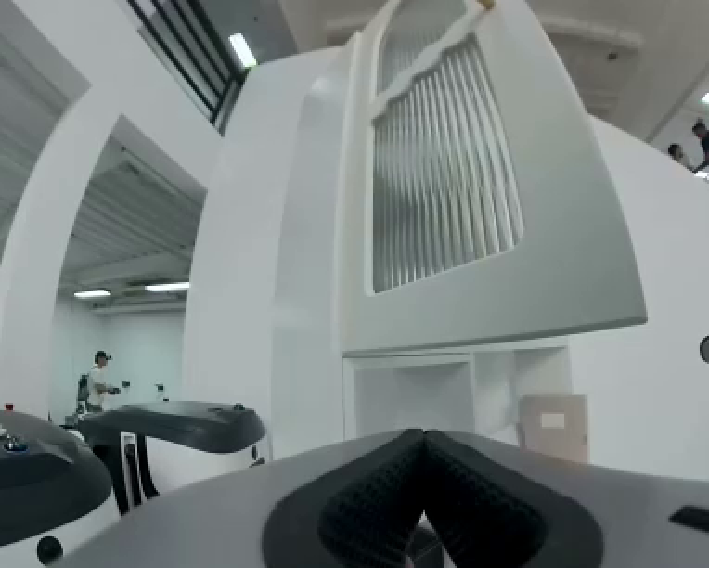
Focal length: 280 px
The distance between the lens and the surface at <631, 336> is 0.860 m.
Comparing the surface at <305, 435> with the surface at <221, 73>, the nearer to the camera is the surface at <305, 435>.
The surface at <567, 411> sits 0.748 m from the camera.
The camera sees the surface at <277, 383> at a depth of 0.511 m.
